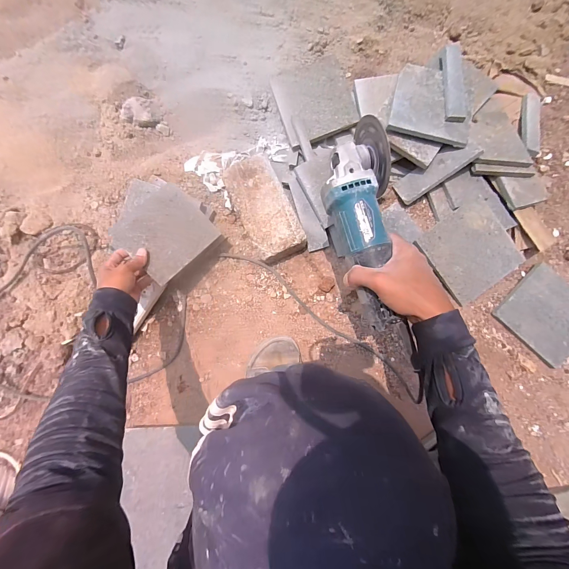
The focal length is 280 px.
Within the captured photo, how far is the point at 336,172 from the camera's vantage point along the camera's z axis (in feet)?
1.176

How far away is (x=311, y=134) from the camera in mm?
575

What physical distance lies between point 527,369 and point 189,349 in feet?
2.187

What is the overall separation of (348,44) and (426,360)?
666 millimetres

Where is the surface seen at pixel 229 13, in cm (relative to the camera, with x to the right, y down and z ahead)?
(-12.2, -59.6, 61.9)

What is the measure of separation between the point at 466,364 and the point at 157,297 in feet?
1.786

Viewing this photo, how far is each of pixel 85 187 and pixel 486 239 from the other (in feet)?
2.732

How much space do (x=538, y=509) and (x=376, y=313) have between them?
21.5 centimetres

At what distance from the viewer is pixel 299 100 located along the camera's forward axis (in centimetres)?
57.3

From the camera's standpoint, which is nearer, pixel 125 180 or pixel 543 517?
pixel 543 517

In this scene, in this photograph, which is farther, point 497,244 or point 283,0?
point 283,0

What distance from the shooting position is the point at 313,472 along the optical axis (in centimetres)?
12.3

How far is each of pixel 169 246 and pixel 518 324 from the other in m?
0.669

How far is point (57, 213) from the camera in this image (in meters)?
0.607

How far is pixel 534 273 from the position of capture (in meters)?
0.542

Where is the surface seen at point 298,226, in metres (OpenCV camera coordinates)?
(0.026, -0.113, 0.544)

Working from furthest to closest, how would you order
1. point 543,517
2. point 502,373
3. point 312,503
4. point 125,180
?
point 125,180
point 502,373
point 543,517
point 312,503

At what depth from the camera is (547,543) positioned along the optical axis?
0.227 m

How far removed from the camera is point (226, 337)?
0.585m

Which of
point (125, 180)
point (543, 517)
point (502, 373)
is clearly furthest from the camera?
point (125, 180)

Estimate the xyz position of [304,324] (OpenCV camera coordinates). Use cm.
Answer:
(4.1, 8.2, 57.3)

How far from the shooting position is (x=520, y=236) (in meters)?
0.549
